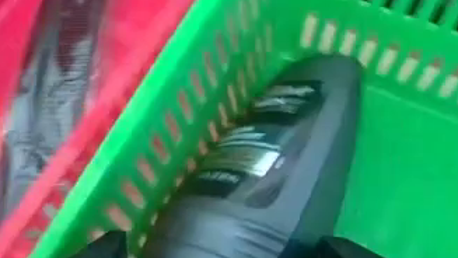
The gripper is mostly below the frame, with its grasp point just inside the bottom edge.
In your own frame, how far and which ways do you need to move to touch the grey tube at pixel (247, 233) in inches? 0.2 to the right; 0.3 up; 0.2 back
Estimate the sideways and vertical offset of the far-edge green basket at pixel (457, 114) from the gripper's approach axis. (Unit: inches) 3.3 to the right; 0.8 up
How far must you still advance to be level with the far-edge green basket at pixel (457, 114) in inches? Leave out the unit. 2.1
